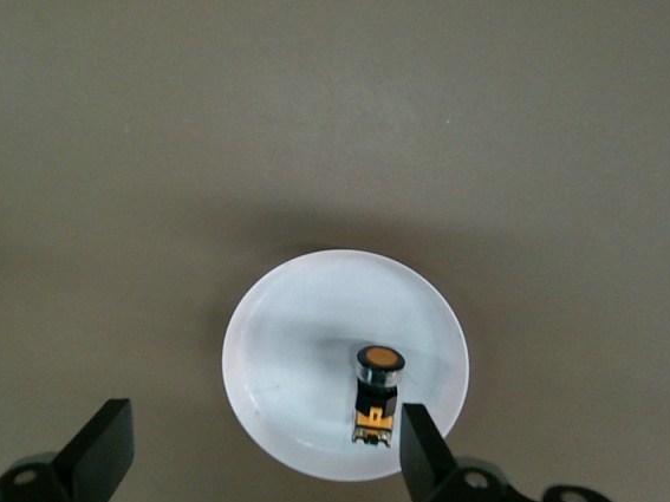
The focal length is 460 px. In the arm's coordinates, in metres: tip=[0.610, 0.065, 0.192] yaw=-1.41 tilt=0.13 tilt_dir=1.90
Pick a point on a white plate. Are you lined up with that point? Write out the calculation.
White plate: pixel (301, 323)
Where the gripper would land: (315, 291)
Offset right in the picture ≈ -0.011 m
Offset up in the picture ≈ -0.026 m
Picture right, in the arm's axes = (cos(yaw), sin(yaw)) = (cos(-1.41), sin(-1.41)) = (0.160, -0.987)
Picture up, in the arm's axes = (-sin(yaw), cos(yaw)) = (0.987, 0.160)
Move = offset right × picture right + offset up × picture up = -0.011 × (0.160, -0.987) + (-0.026) × (0.987, 0.160) = (-0.027, 0.007) m
Target = tip + move = (0.610, 0.065) + (-0.027, 0.007) = (0.583, 0.072) m
Distance to move = √((-0.027)² + 0.007²) = 0.028 m
Lined up (within 0.02 m)? 0.028 ≥ 0.02, so no
